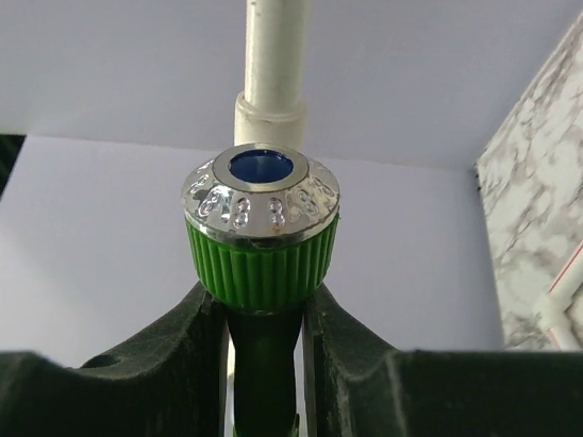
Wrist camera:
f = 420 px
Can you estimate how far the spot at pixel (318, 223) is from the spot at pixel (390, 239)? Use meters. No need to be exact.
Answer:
0.73 m
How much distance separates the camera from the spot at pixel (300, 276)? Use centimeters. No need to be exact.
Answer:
10 cm
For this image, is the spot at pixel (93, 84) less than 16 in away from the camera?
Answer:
No
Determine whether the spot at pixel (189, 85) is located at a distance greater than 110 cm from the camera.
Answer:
No
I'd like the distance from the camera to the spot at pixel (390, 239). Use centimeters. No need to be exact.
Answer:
80 cm
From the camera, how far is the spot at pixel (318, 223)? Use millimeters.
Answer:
90 mm
